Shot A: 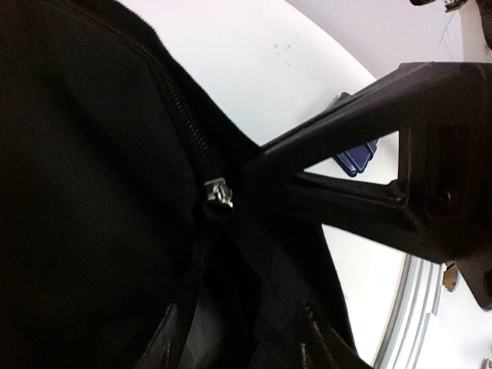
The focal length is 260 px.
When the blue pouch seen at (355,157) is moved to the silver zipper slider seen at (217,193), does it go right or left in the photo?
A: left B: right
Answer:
A: left
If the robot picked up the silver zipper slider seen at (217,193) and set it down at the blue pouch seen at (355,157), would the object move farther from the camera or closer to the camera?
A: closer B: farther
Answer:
B: farther
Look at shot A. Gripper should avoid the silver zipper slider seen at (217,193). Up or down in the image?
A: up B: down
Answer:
B: down
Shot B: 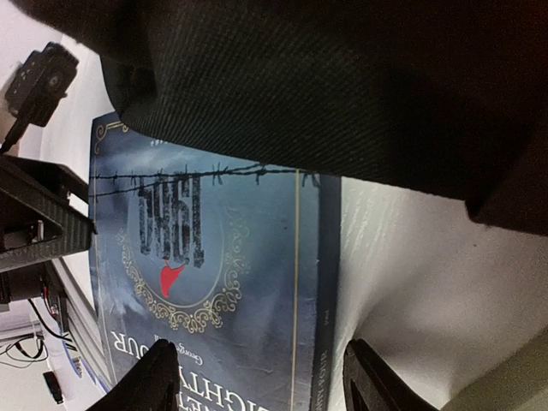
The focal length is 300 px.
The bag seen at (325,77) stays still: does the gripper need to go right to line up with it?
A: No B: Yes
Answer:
B: Yes
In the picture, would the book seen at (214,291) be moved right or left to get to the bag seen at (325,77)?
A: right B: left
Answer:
A: right
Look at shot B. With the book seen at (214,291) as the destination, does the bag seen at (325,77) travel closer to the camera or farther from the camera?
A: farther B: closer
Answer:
A: farther
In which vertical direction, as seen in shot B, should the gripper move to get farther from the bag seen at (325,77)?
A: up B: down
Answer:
B: down
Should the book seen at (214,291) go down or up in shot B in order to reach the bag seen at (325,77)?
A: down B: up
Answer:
B: up
